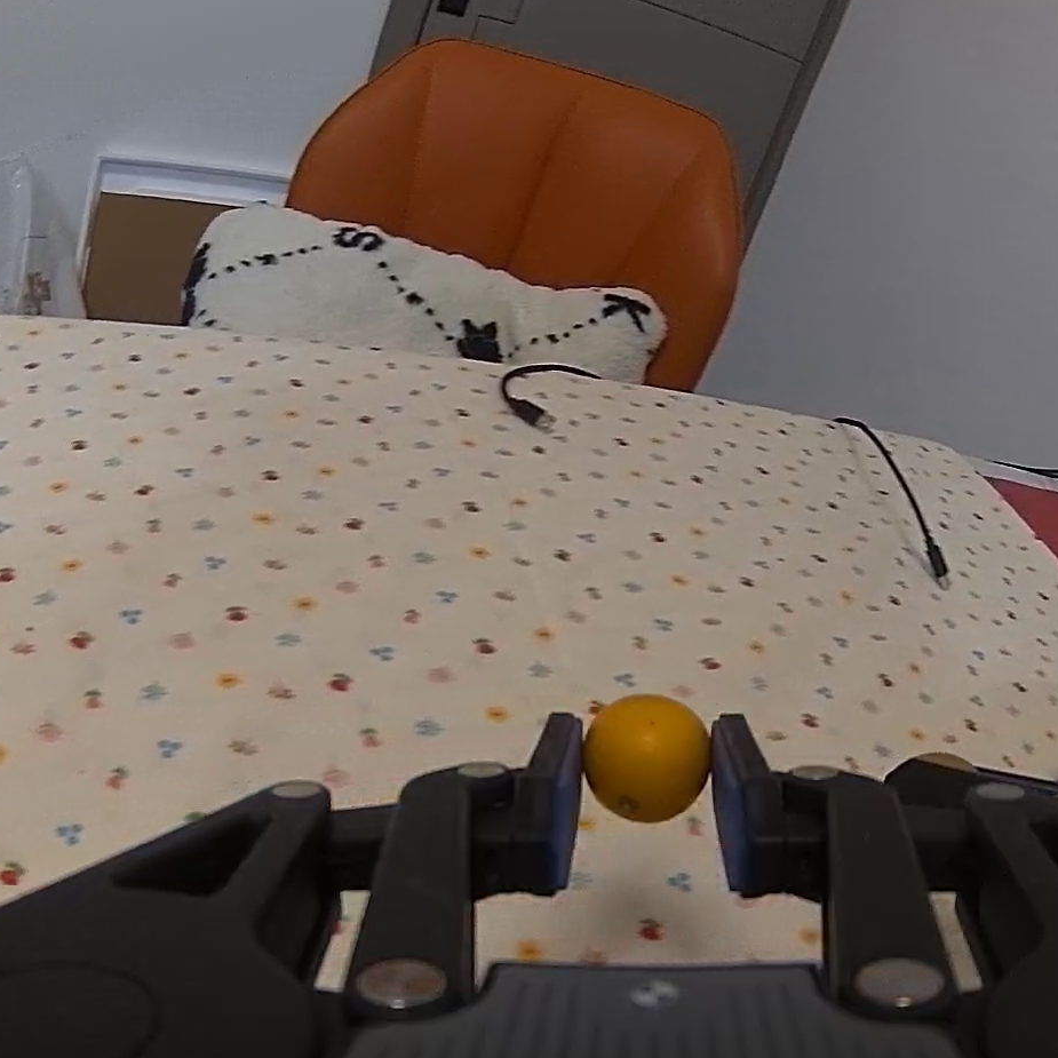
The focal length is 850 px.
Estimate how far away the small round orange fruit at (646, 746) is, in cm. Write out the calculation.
Actual size ≈ 2.3 cm
Edges: (646, 695), (646, 821)
Apparent size = 821 - 695 = 126 px
Distance = focal length * actual size / apparent size = 850 * 2.3 / 126 = 15.5 cm
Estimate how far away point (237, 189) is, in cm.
134.7
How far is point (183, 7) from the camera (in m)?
1.137
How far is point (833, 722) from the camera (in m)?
0.331
